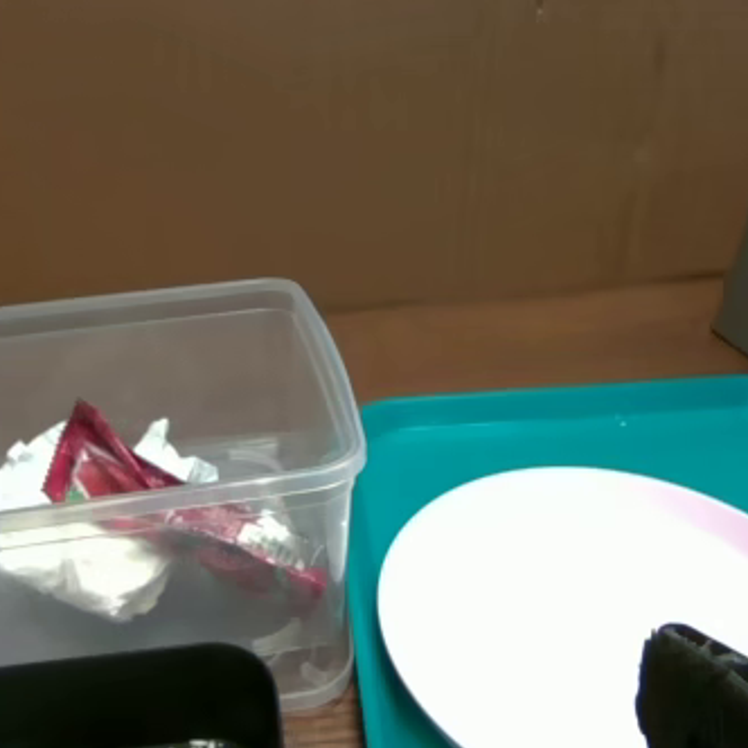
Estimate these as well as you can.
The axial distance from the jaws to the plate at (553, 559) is 19.7 cm.
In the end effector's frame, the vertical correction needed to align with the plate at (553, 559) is 14.4 cm down.
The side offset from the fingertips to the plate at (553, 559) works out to 12.0 cm to the right.
